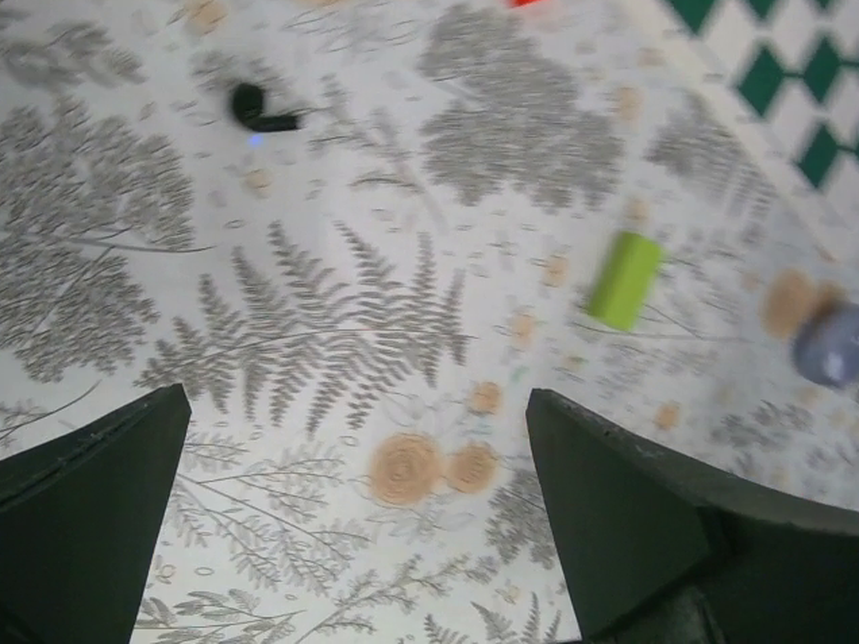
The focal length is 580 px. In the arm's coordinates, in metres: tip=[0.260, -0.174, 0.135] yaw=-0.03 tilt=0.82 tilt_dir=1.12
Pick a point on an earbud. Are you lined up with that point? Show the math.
Earbud: at (247, 103)
Spot straight below the gripper: (252, 334)
Gap right in the picture: about -0.003 m
Gap up in the picture: about 0.094 m
Picture right, in the arm's axes = (cos(yaw), sin(yaw)) = (cos(-0.03), sin(-0.03)) = (1.000, -0.030)
Picture up, in the arm's axes = (-sin(yaw), cos(yaw)) = (0.030, 1.000)
Move = gap right * picture right + gap up * picture up = -0.003 * (1.000, -0.030) + 0.094 * (0.030, 1.000) = (0.000, 0.094) m
Target = tip + move = (0.260, -0.174) + (0.000, 0.094) = (0.260, -0.080) m
Distance to move = sqrt(0.000^2 + 0.094^2) = 0.094 m
Lined up (within 0.02 m)? 0.094 >= 0.02, so no
